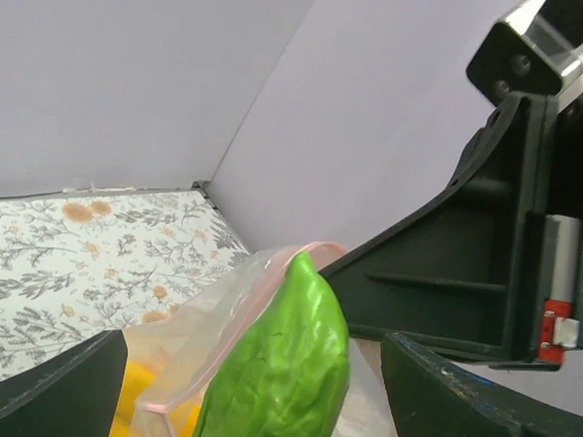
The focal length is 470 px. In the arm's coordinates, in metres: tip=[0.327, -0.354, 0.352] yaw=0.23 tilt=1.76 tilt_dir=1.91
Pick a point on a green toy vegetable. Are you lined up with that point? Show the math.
Green toy vegetable: pixel (274, 398)
Where the gripper would land, going straight down: (251, 343)
Gap right in the picture ≈ 0.006 m
Gap up in the picture ≈ -0.021 m
Picture right, in the arm's axes = (cos(yaw), sin(yaw)) = (cos(0.23), sin(0.23)) = (0.974, 0.228)
Picture up, in the arm's axes = (-sin(yaw), cos(yaw)) = (-0.228, 0.974)
Move = gap right * picture right + gap up * picture up = 0.006 * (0.974, 0.228) + (-0.021) * (-0.228, 0.974) = (0.011, -0.019) m
Target = tip + move = (0.327, -0.354) + (0.011, -0.019) = (0.338, -0.373) m
Distance to move = sqrt(0.011^2 + (-0.019)^2) = 0.022 m
Lined up (within 0.02 m)? 0.022 >= 0.02, so no
